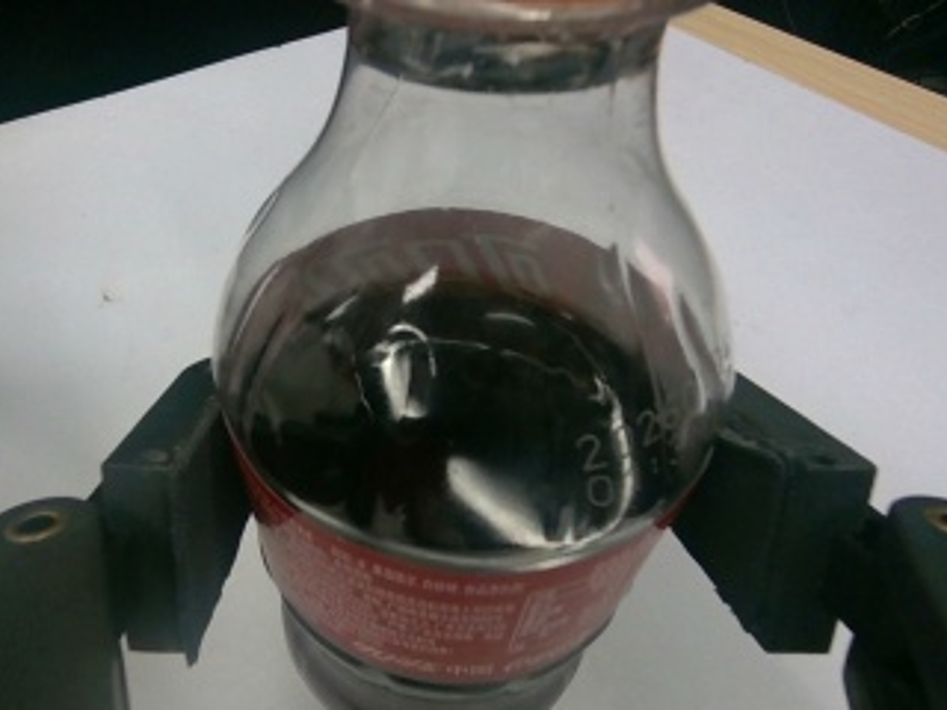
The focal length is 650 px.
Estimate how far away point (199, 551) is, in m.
0.078
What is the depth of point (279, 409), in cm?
7.2
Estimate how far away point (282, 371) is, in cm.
7.1
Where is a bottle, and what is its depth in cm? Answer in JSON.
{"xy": [474, 374], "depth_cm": 6.5}
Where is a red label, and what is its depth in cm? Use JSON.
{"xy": [442, 625], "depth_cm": 7.3}
